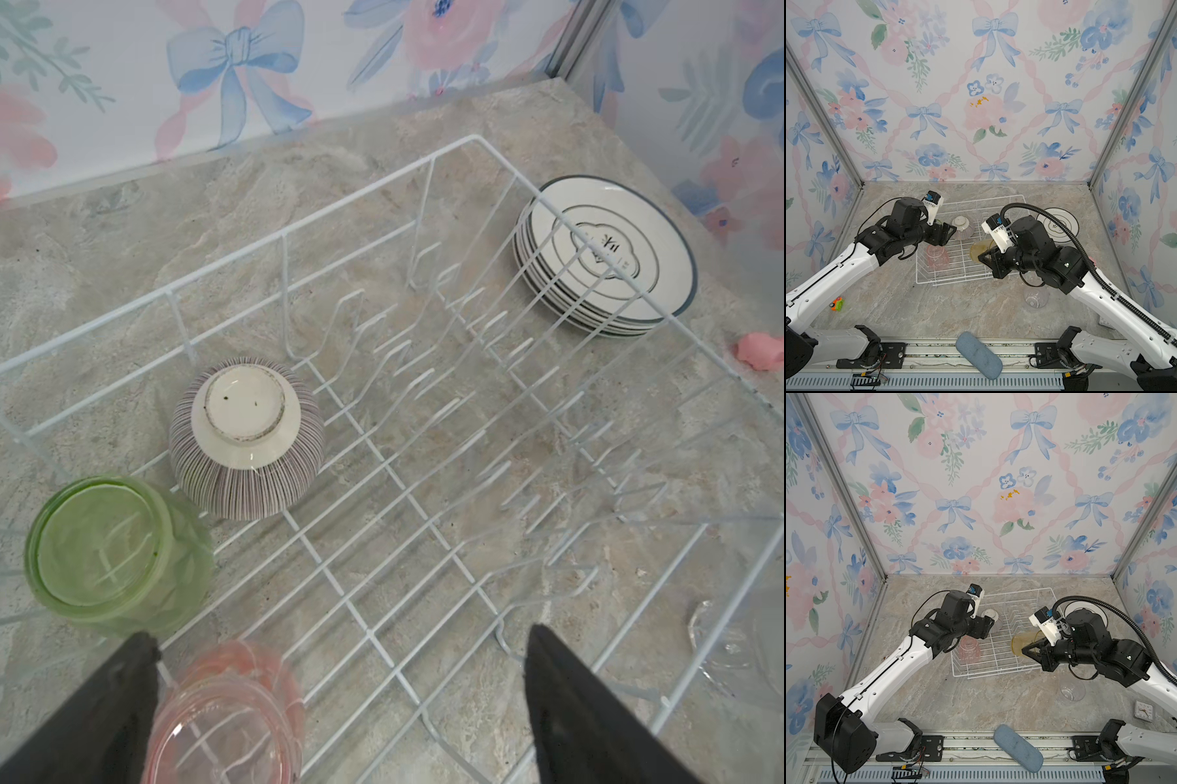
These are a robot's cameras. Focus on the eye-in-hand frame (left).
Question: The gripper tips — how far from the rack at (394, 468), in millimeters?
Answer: 271 millimeters

